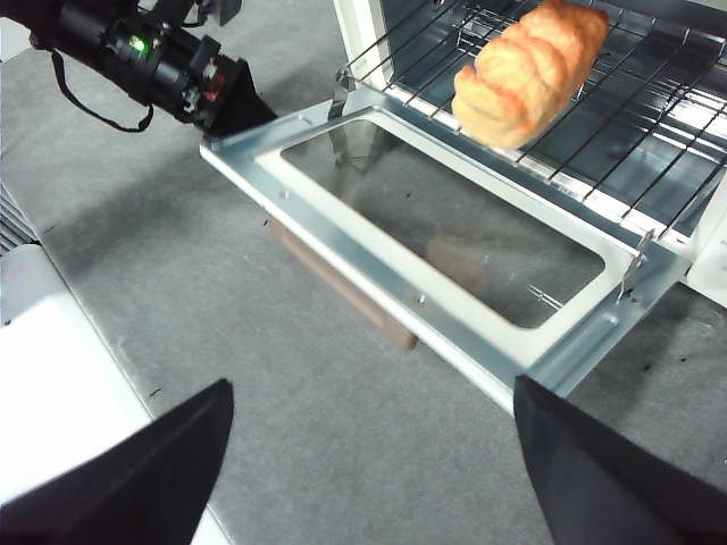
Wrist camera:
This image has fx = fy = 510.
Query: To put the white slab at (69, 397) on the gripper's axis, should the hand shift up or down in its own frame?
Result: It's down in the gripper's frame.
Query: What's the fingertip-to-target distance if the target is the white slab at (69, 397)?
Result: That's about 35.8 cm.
